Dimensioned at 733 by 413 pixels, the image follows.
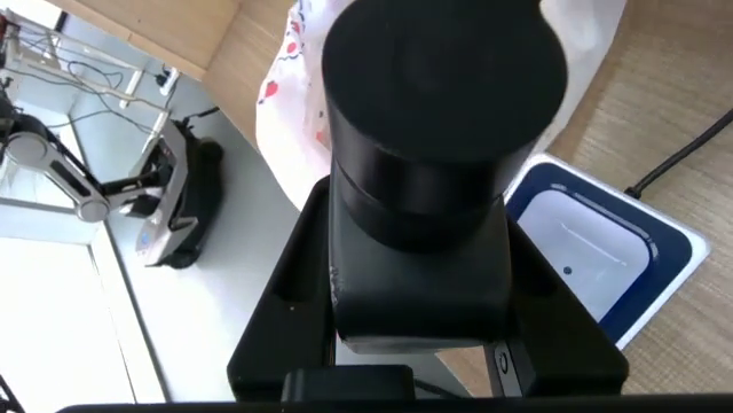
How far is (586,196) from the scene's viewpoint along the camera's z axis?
191mm

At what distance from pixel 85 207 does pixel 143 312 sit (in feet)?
2.243

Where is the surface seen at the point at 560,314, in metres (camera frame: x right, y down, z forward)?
(0.041, 0.023, 0.076)

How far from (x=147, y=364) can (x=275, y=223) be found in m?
0.966

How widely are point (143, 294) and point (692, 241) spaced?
7.197ft

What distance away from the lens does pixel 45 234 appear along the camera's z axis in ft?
6.931

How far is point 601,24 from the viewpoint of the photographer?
0.239 m

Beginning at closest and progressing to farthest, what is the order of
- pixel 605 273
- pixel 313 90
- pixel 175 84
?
pixel 605 273, pixel 313 90, pixel 175 84

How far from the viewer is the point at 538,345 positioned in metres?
0.070

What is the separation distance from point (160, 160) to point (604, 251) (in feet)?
5.908

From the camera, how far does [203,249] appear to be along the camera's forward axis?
5.533 ft

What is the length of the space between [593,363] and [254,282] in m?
1.495

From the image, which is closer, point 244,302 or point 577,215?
point 577,215

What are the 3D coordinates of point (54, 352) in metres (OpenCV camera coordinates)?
(-1.384, 0.661, 1.655)

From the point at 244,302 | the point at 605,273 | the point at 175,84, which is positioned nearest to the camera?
the point at 605,273

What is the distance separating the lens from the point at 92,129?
257.8 centimetres

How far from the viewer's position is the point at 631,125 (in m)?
0.232

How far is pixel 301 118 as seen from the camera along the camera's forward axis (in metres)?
0.326

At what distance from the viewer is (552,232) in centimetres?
19.9

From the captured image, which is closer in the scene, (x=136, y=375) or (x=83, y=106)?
(x=136, y=375)

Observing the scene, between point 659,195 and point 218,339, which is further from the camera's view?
point 218,339

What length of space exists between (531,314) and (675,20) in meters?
0.261

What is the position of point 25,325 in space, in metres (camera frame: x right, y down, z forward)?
(-1.532, 0.545, 1.679)
